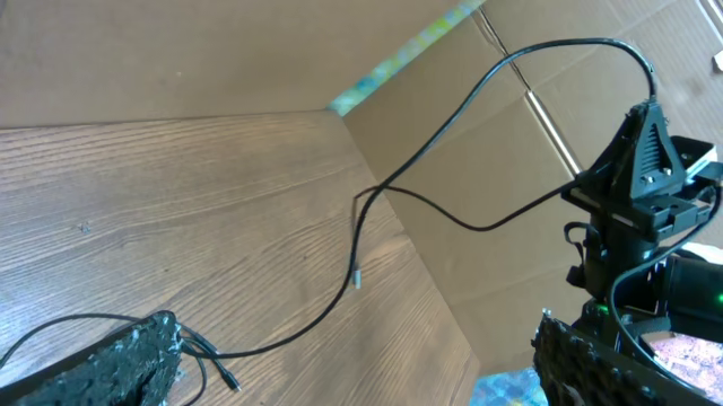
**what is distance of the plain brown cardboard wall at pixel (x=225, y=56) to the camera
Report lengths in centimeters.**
about 52.2 cm

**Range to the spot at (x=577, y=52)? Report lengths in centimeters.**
about 73.0 cm

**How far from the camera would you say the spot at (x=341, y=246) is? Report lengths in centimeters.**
about 77.7 cm

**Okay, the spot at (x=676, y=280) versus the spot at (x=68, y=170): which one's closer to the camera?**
the spot at (x=676, y=280)

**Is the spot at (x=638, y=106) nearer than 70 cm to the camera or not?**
yes

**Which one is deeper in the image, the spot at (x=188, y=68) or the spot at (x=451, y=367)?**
the spot at (x=451, y=367)

